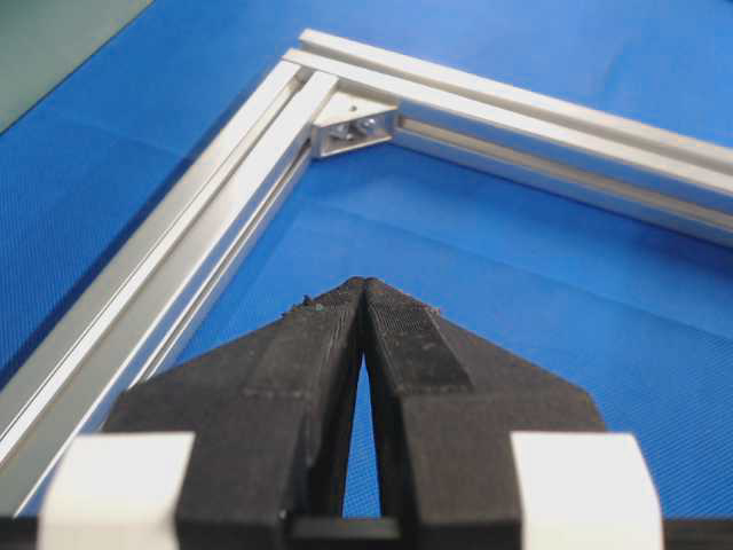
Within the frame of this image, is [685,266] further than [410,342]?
Yes

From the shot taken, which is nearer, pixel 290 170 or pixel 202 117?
pixel 290 170

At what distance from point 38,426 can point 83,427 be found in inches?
0.47

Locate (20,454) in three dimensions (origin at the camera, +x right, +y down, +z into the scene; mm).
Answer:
(-90, 50, 196)

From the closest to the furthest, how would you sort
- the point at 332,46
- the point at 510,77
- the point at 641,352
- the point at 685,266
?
1. the point at 641,352
2. the point at 685,266
3. the point at 332,46
4. the point at 510,77

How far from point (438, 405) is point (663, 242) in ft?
0.824

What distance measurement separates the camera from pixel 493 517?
0.063 m

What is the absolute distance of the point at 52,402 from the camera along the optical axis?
207 mm

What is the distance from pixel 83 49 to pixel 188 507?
35.7 centimetres

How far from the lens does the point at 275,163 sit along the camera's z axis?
11.11 inches

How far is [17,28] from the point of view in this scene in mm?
354

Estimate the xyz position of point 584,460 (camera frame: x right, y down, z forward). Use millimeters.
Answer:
(22, 18, 68)

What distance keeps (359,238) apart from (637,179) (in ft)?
0.370

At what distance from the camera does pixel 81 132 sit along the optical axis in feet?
1.080

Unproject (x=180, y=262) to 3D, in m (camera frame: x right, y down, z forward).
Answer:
(-0.058, -0.002, 0.245)

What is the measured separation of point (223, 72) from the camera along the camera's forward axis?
0.364 metres

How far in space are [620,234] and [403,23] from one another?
17.9 cm

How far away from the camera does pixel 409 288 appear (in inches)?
10.88

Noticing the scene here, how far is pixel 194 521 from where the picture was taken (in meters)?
0.063

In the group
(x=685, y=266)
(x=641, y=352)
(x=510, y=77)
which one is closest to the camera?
(x=641, y=352)

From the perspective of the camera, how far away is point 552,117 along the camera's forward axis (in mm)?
294

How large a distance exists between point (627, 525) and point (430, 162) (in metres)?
0.271
